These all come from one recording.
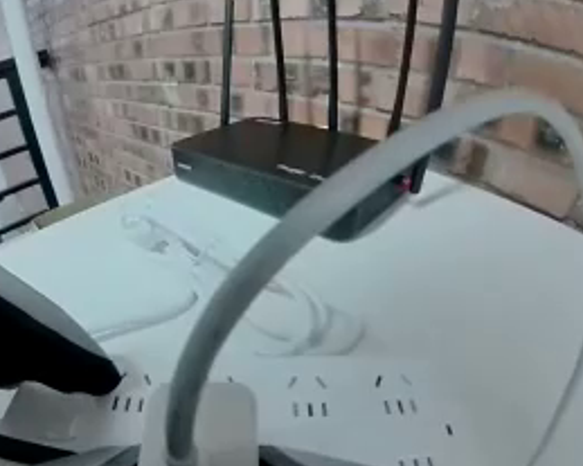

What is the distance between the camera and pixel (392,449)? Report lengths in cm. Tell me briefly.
13 centimeters, roughly.
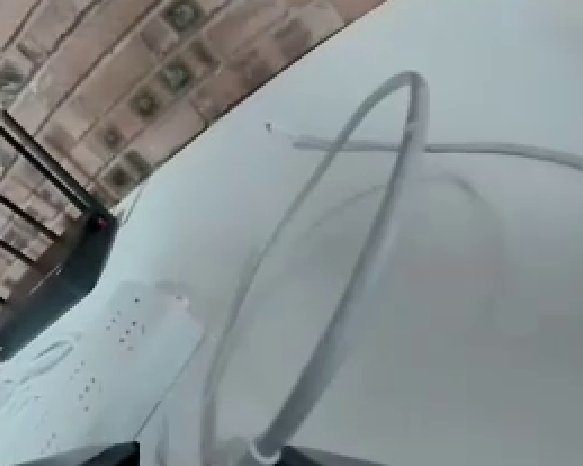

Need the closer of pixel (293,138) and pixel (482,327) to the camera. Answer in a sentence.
Pixel (482,327) is closer.
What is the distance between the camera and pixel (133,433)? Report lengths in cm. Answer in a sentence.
I'd say 16 centimeters.
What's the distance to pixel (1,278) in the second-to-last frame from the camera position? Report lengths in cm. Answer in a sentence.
It's about 11 centimeters away.
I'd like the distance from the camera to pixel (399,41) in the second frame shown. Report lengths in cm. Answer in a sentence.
That's 32 centimeters.
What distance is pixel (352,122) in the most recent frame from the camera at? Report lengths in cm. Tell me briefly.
About 24 centimeters.
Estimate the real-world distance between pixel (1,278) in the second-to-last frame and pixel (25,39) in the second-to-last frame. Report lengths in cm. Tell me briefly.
~142 centimeters
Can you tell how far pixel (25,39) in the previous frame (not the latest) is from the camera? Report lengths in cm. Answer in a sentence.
That's 97 centimeters.
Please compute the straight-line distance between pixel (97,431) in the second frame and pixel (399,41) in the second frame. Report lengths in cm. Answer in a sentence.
It's about 41 centimeters.
